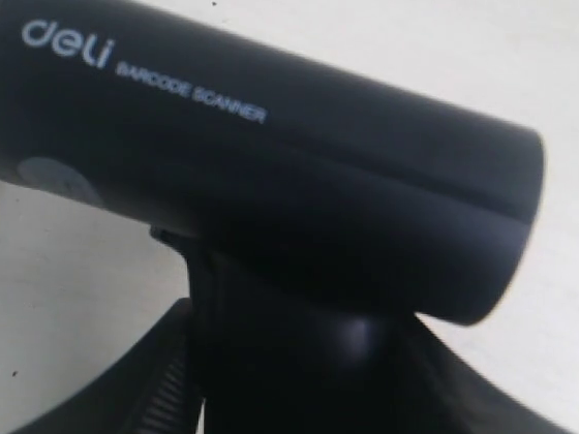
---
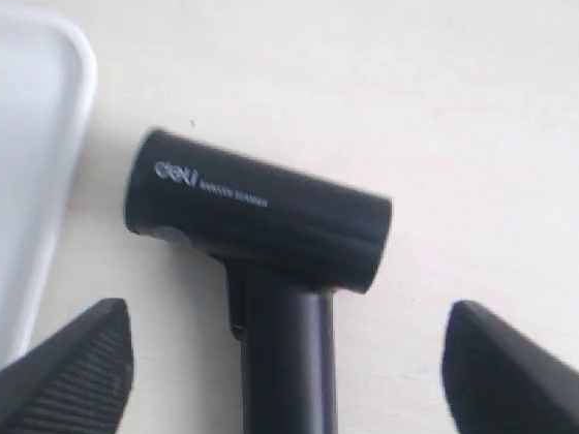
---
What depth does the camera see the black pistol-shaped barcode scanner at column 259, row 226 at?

The camera is 181 mm from the black pistol-shaped barcode scanner at column 259, row 226.

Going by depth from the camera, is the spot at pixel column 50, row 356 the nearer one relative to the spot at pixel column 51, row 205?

Yes

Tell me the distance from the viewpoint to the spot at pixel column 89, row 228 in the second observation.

241 mm from the camera.

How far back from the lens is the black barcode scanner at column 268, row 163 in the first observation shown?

85 mm.

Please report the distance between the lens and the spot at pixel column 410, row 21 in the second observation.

Roughly 246 mm from the viewpoint.

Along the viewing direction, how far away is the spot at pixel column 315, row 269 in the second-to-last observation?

Estimated at 93 mm.

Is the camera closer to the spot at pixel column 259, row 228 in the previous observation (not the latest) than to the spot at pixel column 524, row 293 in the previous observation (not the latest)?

Yes

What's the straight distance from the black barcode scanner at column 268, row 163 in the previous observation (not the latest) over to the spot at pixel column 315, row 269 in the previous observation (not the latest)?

It's about 22 mm.

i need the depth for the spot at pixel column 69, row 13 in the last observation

Around 248 mm.

